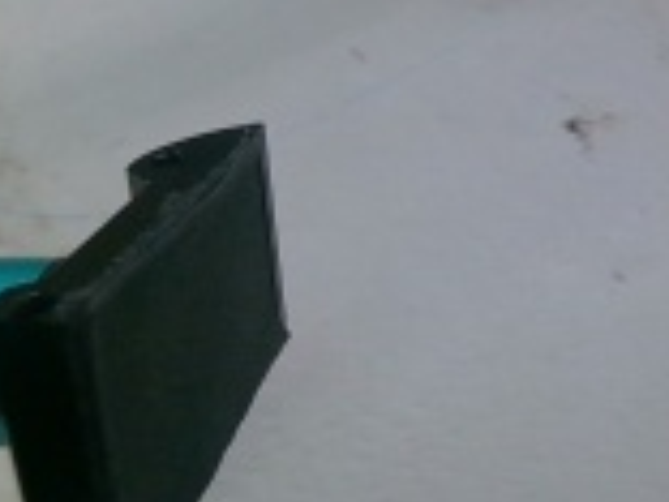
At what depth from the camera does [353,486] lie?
0.166m

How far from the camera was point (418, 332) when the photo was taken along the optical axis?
0.183 m

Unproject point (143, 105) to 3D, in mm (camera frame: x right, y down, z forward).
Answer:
(-42, -34, 225)

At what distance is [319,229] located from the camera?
20.1 centimetres

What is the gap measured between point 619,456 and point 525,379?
0.023 m

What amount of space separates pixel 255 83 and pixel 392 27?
38 mm

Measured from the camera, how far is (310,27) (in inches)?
9.43

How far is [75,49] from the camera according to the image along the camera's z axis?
23.8cm

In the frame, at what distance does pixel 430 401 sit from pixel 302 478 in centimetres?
2.6

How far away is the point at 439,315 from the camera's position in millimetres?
185

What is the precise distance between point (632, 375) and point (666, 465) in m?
0.019

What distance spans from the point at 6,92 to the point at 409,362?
115 millimetres

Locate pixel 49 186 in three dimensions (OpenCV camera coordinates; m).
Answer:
(-0.057, -0.014, 0.212)

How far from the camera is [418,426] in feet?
0.563

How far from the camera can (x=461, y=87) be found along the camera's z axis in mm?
224

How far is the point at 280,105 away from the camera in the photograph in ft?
0.733

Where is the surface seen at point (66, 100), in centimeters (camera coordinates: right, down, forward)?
(-5.9, -3.4, 22.7)

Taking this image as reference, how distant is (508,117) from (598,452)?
86mm
